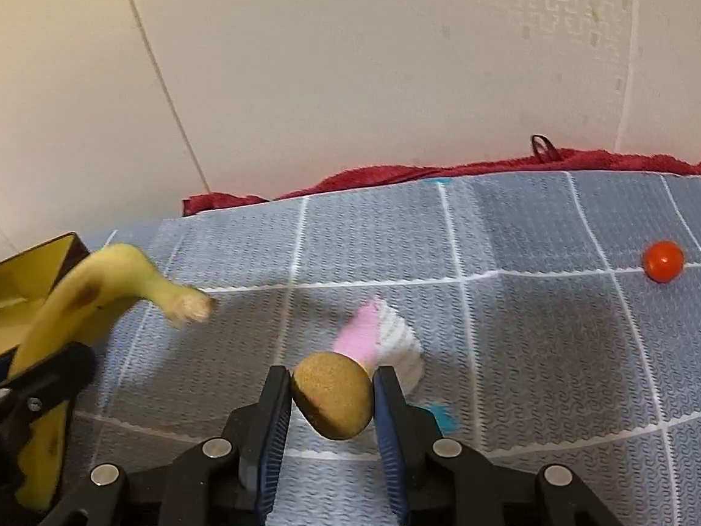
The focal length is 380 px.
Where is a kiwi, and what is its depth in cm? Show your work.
Position in the image: (330, 385)
Endpoints: (307, 356), (361, 430)
Span in the image = sqrt((361 - 307)**2 + (430 - 356)**2) = 92 px
Physical span ~ 2.9 cm
Depth = focal length * physical span / span in the image = 380 * 2.9 / 92 = 12.0 cm
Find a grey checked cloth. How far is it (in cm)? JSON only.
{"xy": [485, 288], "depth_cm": 20.2}
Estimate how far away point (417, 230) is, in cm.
24.5
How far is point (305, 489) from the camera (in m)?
0.149
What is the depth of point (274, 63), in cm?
25.0
